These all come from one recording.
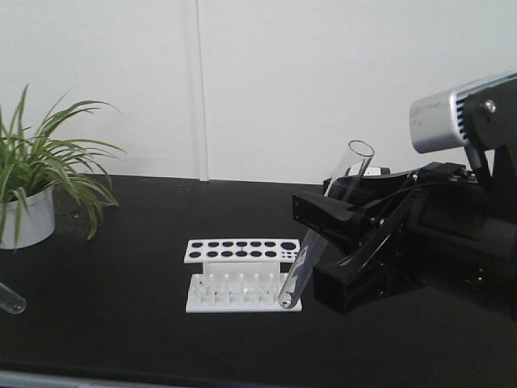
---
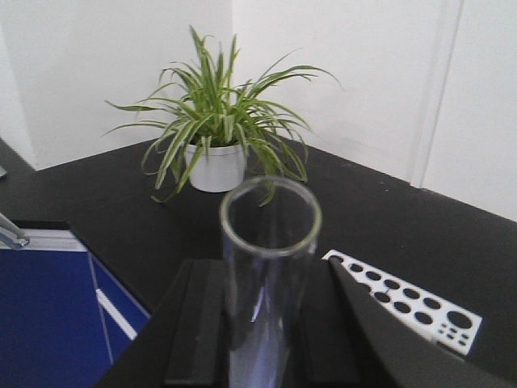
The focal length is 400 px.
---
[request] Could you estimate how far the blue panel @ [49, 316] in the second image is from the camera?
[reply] 100.5 centimetres
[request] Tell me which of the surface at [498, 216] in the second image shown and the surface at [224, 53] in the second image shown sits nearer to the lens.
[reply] the surface at [498, 216] in the second image shown
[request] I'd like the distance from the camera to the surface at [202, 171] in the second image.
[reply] 95.2 centimetres
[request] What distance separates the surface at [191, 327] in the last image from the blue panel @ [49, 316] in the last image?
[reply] 108.9 centimetres
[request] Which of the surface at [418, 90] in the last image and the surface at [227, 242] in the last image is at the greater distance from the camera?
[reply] the surface at [418, 90] in the last image
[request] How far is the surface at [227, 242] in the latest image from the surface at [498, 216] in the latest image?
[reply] 99.6 centimetres
